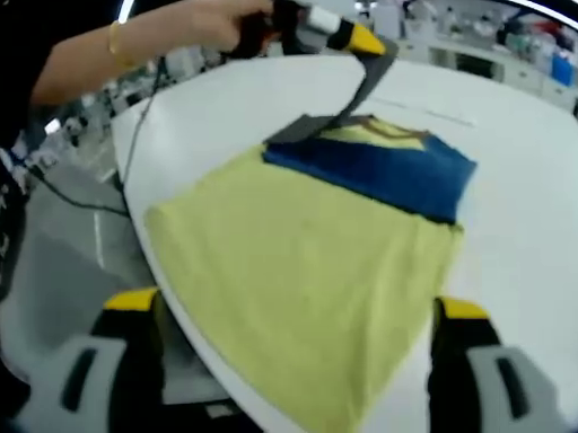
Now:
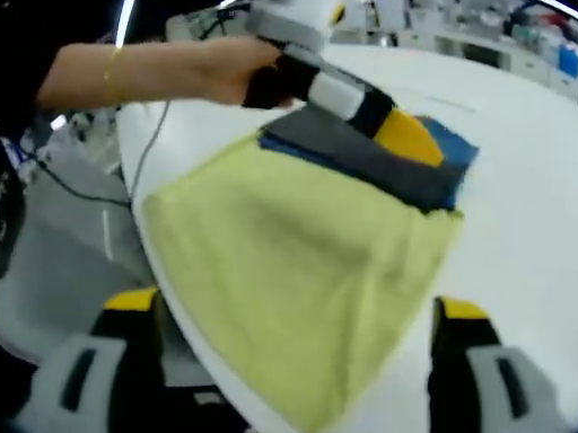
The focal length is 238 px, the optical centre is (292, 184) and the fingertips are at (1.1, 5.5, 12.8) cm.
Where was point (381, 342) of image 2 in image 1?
[392, 351]
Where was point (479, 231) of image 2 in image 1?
[480, 243]
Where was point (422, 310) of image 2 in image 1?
[428, 319]
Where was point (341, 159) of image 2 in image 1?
[345, 175]
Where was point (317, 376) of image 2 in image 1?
[329, 384]
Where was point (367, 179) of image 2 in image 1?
[371, 195]
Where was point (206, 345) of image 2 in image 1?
[215, 354]
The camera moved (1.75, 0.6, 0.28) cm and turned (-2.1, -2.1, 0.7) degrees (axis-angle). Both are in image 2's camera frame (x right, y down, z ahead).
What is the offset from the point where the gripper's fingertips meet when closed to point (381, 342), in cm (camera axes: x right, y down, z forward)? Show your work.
Same point in image 1: (392, 351)
Lens distortion: too large to triangulate
Estimated depth ≈ 13.5 cm
Right of the camera ≈ 6.4 cm
Down from the camera ≈ 11.4 cm
Offset = (right, down, depth) − fingertips = (6.4, 11.4, 13.5) − (1.1, 5.5, 12.8) = (5.3, 5.9, 0.7) cm
Is that point where the fingertips would close? no
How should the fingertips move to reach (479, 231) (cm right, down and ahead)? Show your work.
Same point in image 1: (480, 243)
Lens distortion: too large to triangulate
Estimated depth ≈ 18.2 cm
Right of the camera ≈ 18.8 cm
Down from the camera ≈ 4.8 cm
Offset = (right, down, depth) − fingertips = (18.8, 4.8, 18.2) − (1.1, 5.5, 12.8) = (17.7, -0.7, 5.4) cm
Is that point where the fingertips would close? no
